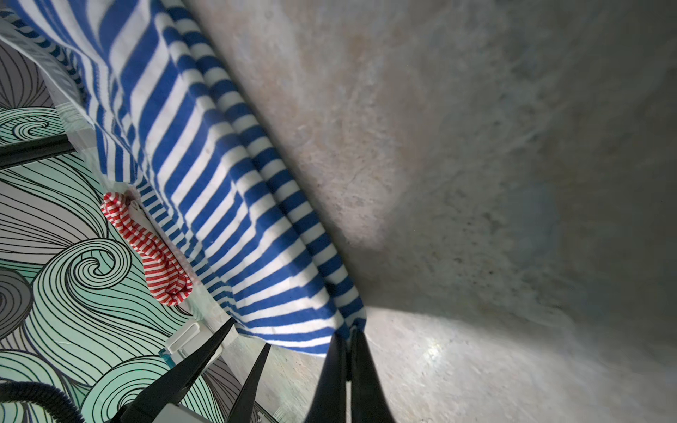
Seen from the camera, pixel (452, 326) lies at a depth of 8.0 cm.
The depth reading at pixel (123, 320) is 55.9 cm.
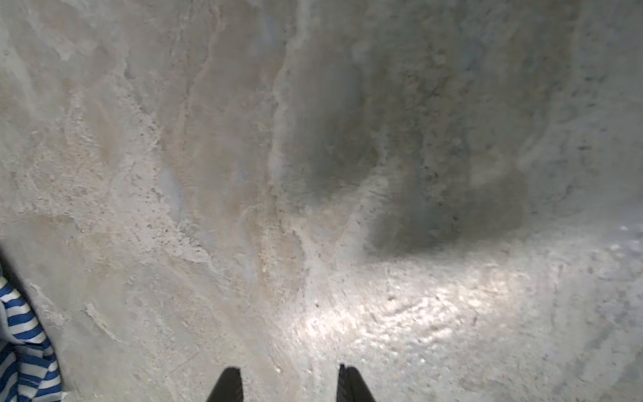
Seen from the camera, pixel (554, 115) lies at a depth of 9.1 cm.
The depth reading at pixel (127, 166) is 13.3 cm.
